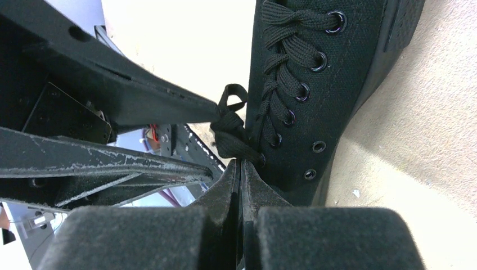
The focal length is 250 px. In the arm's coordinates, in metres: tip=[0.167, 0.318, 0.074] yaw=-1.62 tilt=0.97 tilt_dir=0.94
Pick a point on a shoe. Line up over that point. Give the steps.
Shoe: pixel (328, 43)
Spot straight below the gripper: (240, 164)
Gap right in the image ≈ 0.039 m
Gap up in the image ≈ 0.070 m
Image right, in the arm's axes = (cos(yaw), sin(yaw)) = (cos(-1.62), sin(-1.62)) = (-0.049, -0.999)
Image up, in the arm's axes = (-sin(yaw), cos(yaw)) = (0.999, -0.049)
Move = gap right * image right + gap up * image up = 0.039 * (-0.049, -0.999) + 0.070 * (0.999, -0.049) = (0.068, -0.042) m
New position = tip + move = (0.167, 0.318) + (0.068, -0.042) = (0.235, 0.276) m
Distance to move = sqrt(0.068^2 + (-0.042)^2) = 0.080 m
Already lined up (within 0.02 m)? 0.080 >= 0.02, so no
